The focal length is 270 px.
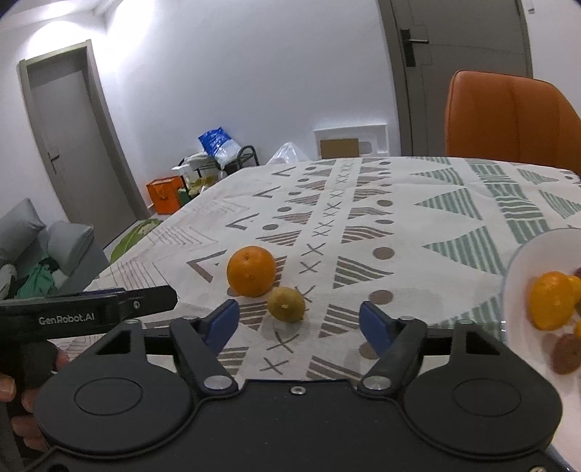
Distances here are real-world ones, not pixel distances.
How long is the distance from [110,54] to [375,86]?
2374mm

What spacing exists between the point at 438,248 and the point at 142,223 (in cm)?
271.3

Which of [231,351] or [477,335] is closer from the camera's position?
[477,335]

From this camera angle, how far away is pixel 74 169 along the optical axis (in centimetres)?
170.5

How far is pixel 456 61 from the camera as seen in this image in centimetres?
103.8

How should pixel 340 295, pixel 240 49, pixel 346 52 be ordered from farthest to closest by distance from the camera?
1. pixel 240 49
2. pixel 346 52
3. pixel 340 295

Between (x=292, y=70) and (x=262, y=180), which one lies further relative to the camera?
(x=292, y=70)

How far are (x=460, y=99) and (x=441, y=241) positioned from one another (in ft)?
1.550

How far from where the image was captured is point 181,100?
5.756ft

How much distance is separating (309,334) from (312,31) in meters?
1.649

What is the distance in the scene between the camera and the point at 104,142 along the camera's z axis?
1933 millimetres

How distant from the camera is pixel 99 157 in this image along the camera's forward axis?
75.79 inches

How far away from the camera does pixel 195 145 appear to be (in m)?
1.964

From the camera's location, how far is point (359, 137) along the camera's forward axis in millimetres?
1506

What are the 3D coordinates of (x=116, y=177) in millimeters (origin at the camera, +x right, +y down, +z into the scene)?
(-1754, -599, 2124)

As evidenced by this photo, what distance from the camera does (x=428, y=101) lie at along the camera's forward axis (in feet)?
4.086

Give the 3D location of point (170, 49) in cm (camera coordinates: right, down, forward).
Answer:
(-97.1, -144.2, 151.0)

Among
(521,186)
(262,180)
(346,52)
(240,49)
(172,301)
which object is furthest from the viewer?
(240,49)

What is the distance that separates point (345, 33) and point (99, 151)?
2263 mm

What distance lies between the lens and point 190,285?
0.246 metres

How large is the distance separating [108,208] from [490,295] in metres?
2.755

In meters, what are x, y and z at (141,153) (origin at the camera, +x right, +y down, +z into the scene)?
(-1.510, -0.835, 2.199)
